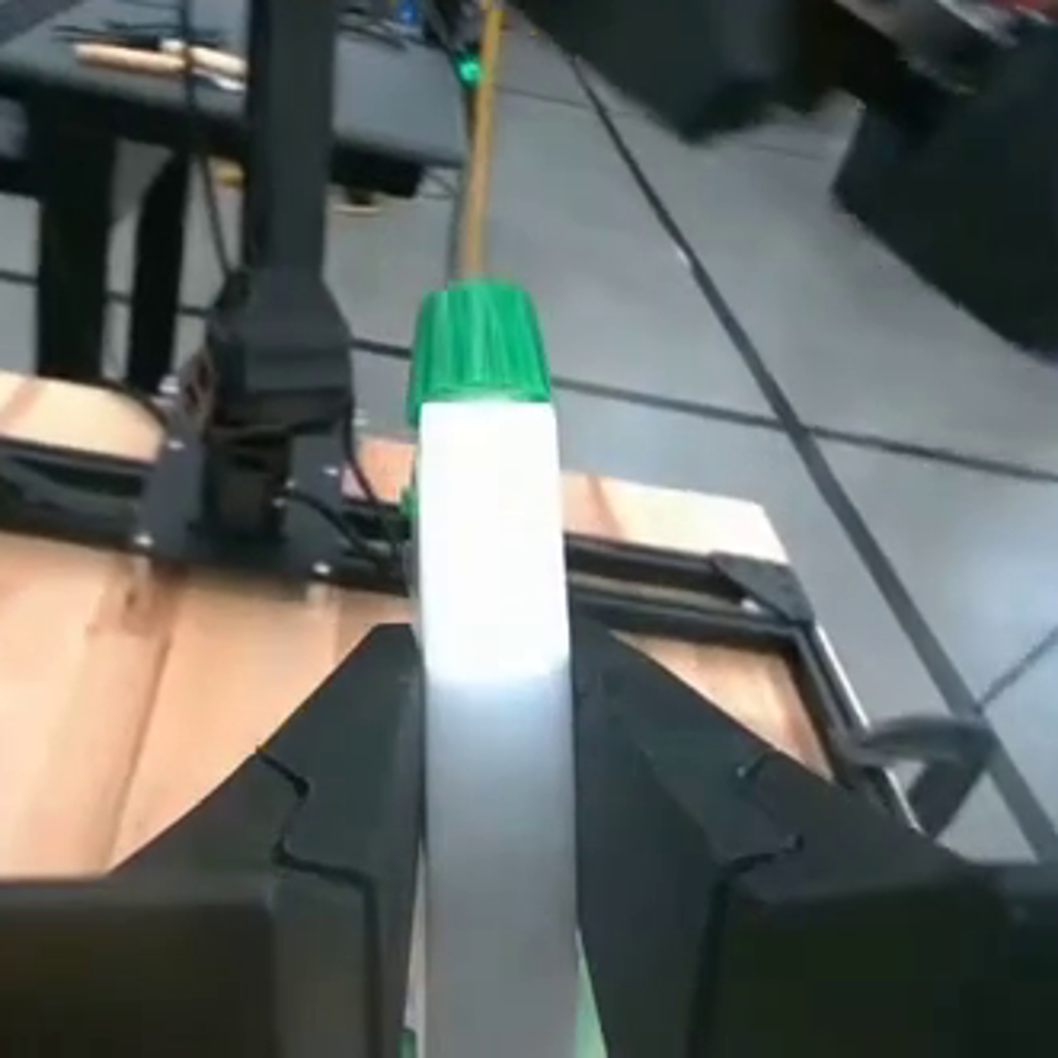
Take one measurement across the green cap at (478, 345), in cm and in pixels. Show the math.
Physical size ≈ 1.3 cm
Edges: (414, 358), (540, 334)
Size in the image = √((540 - 414)² + (358 - 334)²) = 128 px
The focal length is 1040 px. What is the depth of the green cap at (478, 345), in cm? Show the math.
Distance = focal length · physical size / size in the image = 1040 · 1.3 / 128 = 10.6 cm
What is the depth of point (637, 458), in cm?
276.0
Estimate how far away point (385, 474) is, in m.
0.755
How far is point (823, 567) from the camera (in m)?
2.494
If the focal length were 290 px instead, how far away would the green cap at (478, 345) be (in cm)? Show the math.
Distance = focal length · physical size / size in the image = 290 · 1.3 / 128 = 2.9 cm
